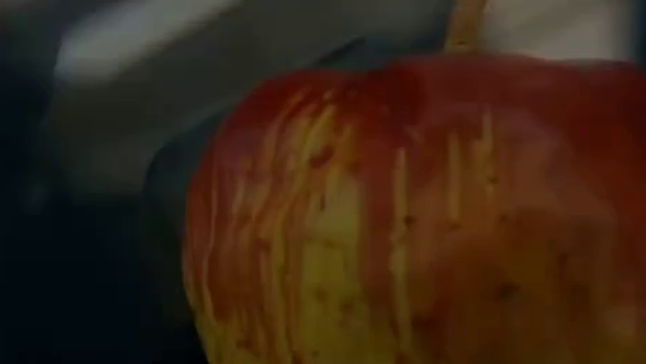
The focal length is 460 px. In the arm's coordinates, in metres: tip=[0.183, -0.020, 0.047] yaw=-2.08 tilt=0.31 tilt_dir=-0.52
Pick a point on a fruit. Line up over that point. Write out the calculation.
Fruit: at (445, 248)
Where the gripper would land: (432, 303)
Error right in the picture ≈ -0.004 m
Error up in the picture ≈ 0.019 m
Picture right, in the arm's axes = (cos(yaw), sin(yaw)) = (cos(-2.08), sin(-2.08)) = (-0.487, -0.873)
Picture up, in the arm's axes = (-sin(yaw), cos(yaw)) = (0.873, -0.487)
Move = error right × picture right + error up × picture up = -0.004 × (-0.487, -0.873) + 0.019 × (0.873, -0.487) = (0.019, -0.006) m
Goal = tip + move = (0.183, -0.020) + (0.019, -0.006) = (0.202, -0.026) m
Length of the move = √(0.019² + (-0.006)²) = 0.01992 m
Lined up to begin with (within 0.02 m)? 0.01992 < 0.02, so yes
